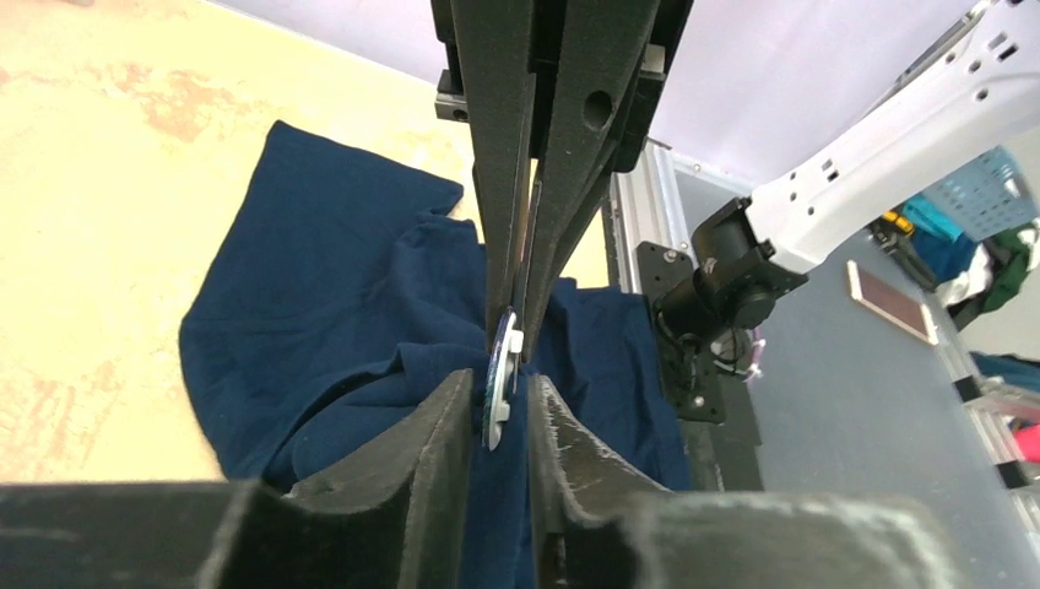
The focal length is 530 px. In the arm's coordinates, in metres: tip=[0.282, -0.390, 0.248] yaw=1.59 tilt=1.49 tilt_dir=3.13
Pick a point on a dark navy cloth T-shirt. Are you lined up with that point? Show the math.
Dark navy cloth T-shirt: pixel (334, 324)
Going straight down, the gripper lands at: (498, 386)
Gap right in the image ≈ -0.053 m
Gap up in the image ≈ 0.145 m
Image right, in the arm's axes = (cos(yaw), sin(yaw)) = (cos(1.59), sin(1.59)) = (-0.019, 1.000)
Image up, in the arm's axes = (-sin(yaw), cos(yaw)) = (-1.000, -0.019)
Move = gap right * image right + gap up * image up = -0.053 * (-0.019, 1.000) + 0.145 * (-1.000, -0.019) = (-0.144, -0.056) m
Target = tip + move = (0.282, -0.390) + (-0.144, -0.056) = (0.138, -0.446) m
Distance to move = sqrt((-0.144)^2 + (-0.056)^2) = 0.155 m
Lined up (within 0.02 m)? 0.155 >= 0.02, so no
